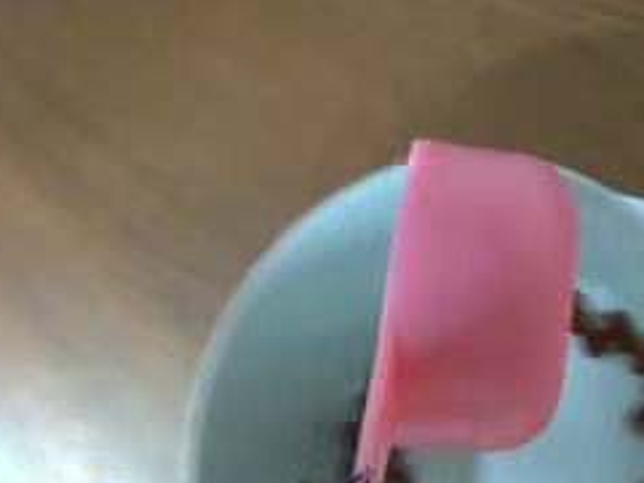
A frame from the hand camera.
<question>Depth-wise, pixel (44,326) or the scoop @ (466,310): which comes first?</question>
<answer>The scoop @ (466,310) sits closer.</answer>
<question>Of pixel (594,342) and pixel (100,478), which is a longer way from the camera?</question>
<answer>Looks like pixel (100,478).</answer>
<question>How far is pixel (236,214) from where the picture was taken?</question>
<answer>Approximately 13.9 inches.</answer>
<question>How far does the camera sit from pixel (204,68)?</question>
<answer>About 15.8 inches.</answer>
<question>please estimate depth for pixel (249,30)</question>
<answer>Pixel (249,30) sits about 15.5 inches away.</answer>
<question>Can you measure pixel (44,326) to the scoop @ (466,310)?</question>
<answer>Estimated: 12.5 inches.</answer>
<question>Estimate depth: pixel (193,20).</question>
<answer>It's about 16.6 inches away.</answer>
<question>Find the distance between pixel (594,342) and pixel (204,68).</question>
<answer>Close to 10.0 inches.</answer>
